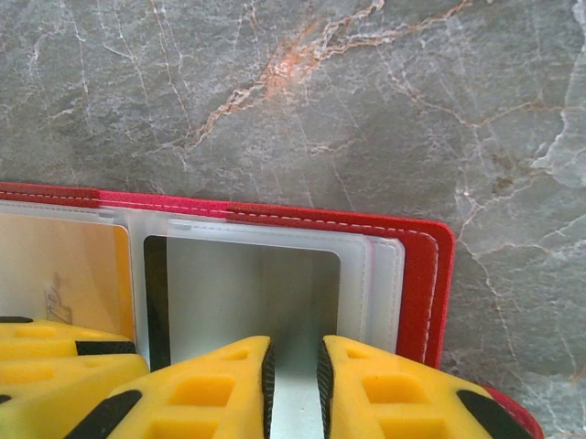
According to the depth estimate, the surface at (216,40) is 9.2cm from the camera.
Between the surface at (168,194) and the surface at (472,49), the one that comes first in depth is the surface at (472,49).
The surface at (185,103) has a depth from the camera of 9.8cm.
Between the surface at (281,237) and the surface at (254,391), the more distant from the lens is the surface at (281,237).
